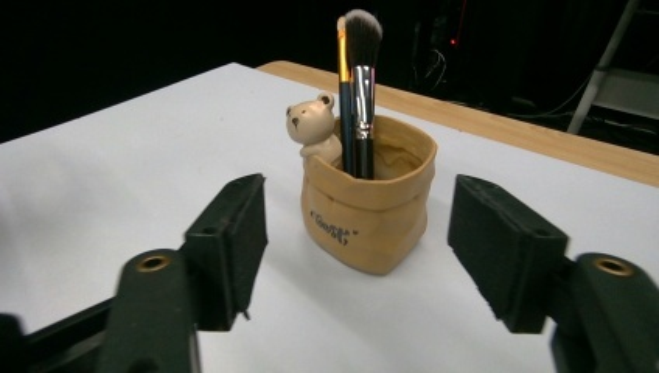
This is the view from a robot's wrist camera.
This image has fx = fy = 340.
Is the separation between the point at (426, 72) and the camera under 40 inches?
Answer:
No
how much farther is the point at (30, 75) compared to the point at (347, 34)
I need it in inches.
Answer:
19.5 inches
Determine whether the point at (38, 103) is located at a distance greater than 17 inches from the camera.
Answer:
Yes
